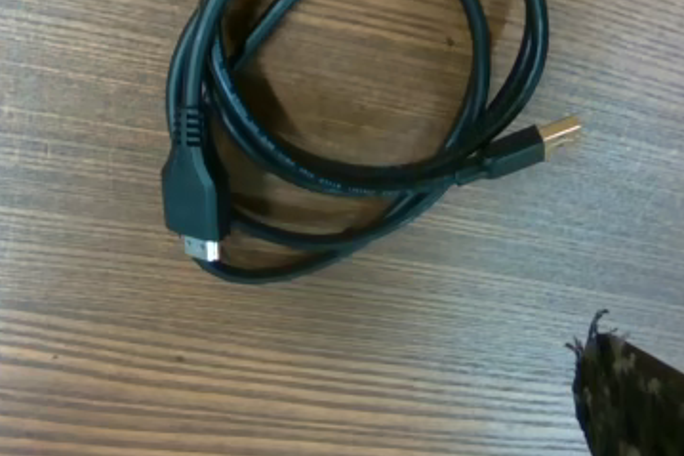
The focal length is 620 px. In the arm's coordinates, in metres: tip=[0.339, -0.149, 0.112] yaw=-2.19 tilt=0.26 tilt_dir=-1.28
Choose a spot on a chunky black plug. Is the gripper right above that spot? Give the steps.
Chunky black plug: at (193, 195)
Spot straight below the gripper: (232, 149)
Offset right in the picture ≈ -0.014 m
Offset up in the picture ≈ -0.006 m
Picture right, in the arm's axes = (cos(yaw), sin(yaw)) = (cos(-2.19), sin(-2.19)) = (-0.580, -0.814)
Picture up, in the arm's axes = (-sin(yaw), cos(yaw)) = (0.814, -0.580)
Move = offset right × picture right + offset up × picture up = -0.014 × (-0.580, -0.814) + (-0.006) × (0.814, -0.580) = (0.003, 0.015) m
New position = tip + move = (0.339, -0.149) + (0.003, 0.015) = (0.342, -0.134) m
Length of the move = √(0.003² + 0.015²) = 0.015 m
Lined up (within 0.02 m)? 0.015 < 0.02, so yes
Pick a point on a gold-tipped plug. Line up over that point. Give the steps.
Gold-tipped plug: at (551, 140)
Spot straight below the gripper: (232, 149)
Offset right in the picture ≈ 0.098 m
Offset up in the picture ≈ 0.009 m
Picture right, in the arm's axes = (cos(yaw), sin(yaw)) = (cos(-2.19), sin(-2.19)) = (-0.580, -0.814)
Picture up, in the arm's axes = (-sin(yaw), cos(yaw)) = (0.814, -0.580)
Move = offset right × picture right + offset up × picture up = 0.098 × (-0.580, -0.814) + 0.009 × (0.814, -0.580) = (-0.050, -0.085) m
New position = tip + move = (0.339, -0.149) + (-0.050, -0.085) = (0.289, -0.234) m
Length of the move = √((-0.050)² + (-0.085)²) = 0.099 m
Lined up to begin with (within 0.02 m)? 0.099 ≥ 0.02, so no
